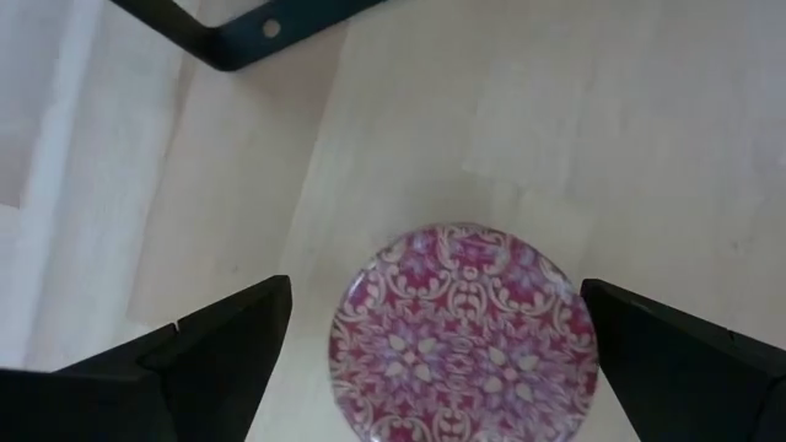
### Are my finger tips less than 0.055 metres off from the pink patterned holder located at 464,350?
yes

